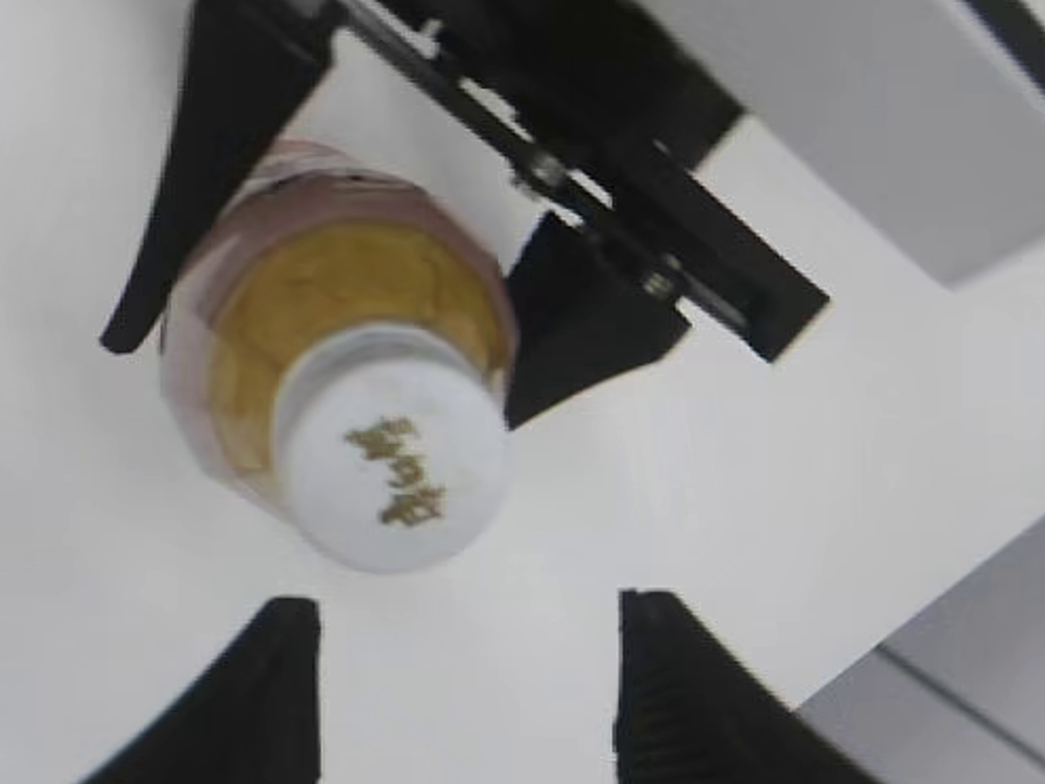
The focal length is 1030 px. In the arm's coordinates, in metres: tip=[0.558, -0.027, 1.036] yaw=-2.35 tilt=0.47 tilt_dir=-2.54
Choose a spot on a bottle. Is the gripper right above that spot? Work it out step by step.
Bottle: pixel (262, 311)
Going straight down, the gripper lands at: (360, 530)
Error right in the image ≈ 0.004 m
Error up in the image ≈ 0.015 m
Image right, in the arm's axes = (cos(yaw), sin(yaw)) = (cos(-2.35), sin(-2.35)) = (-0.703, -0.711)
Image up, in the arm's axes = (-sin(yaw), cos(yaw)) = (0.711, -0.703)
Move = error right · image right + error up · image up = 0.004 · (-0.703, -0.711) + 0.015 · (0.711, -0.703) = (0.008, -0.013) m
Target = tip + move = (0.558, -0.027) + (0.008, -0.013) = (0.566, -0.040) m
Distance to move = √(0.008² + (-0.013)²) = 0.015 m
Lined up (within 0.02 m)? 0.015 < 0.02, so yes
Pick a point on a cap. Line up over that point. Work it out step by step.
Cap: pixel (391, 468)
Going straight down, the gripper lands at: (360, 530)
Error right in the image ≈ 0.005 m
Error up in the image ≈ 0.009 m
Image right, in the arm's axes = (cos(yaw), sin(yaw)) = (cos(-2.35), sin(-2.35)) = (-0.703, -0.711)
Image up, in the arm's axes = (-sin(yaw), cos(yaw)) = (0.711, -0.703)
Move = error right · image right + error up · image up = 0.005 · (-0.703, -0.711) + 0.009 · (0.711, -0.703) = (0.003, -0.010) m
Target = tip + move = (0.558, -0.027) + (0.003, -0.010) = (0.561, -0.037) m
Distance to move = √(0.003² + (-0.010)²) = 0.010 m
Lined up already (within 0.02 m)? 0.010 < 0.02, so yes
